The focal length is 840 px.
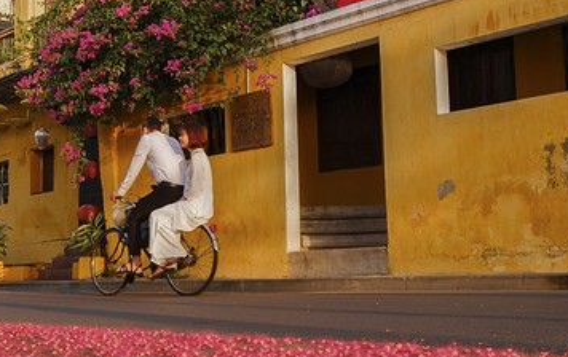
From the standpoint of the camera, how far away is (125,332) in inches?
191

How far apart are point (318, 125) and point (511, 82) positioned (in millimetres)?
3517

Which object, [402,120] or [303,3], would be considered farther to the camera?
[303,3]

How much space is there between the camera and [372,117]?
13.1 m

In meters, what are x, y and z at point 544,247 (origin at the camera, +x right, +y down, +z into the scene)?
(2.57, 0.69, 8.52)

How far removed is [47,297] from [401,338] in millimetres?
7141

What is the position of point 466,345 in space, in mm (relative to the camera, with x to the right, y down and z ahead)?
(826, 757, 3893)

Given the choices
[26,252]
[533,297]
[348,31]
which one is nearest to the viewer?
[533,297]

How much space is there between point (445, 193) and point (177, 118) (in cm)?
479

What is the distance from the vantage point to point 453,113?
940cm

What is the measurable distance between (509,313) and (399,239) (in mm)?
4262

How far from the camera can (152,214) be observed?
8981 millimetres

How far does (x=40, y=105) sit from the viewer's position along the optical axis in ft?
43.5

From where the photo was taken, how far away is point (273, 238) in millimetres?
11169

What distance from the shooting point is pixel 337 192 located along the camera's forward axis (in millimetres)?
13336

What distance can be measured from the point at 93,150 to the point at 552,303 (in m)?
10.3

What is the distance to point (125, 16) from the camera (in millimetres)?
11630

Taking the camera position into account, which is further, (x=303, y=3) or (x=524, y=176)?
(x=303, y=3)

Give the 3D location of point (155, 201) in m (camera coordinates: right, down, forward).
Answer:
(-1.42, 0.25, 9.20)

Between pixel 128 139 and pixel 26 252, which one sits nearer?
pixel 128 139

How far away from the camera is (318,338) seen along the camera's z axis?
4.38m

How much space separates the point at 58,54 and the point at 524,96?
668 centimetres

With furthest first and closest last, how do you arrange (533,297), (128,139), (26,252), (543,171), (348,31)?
1. (26,252)
2. (128,139)
3. (348,31)
4. (543,171)
5. (533,297)
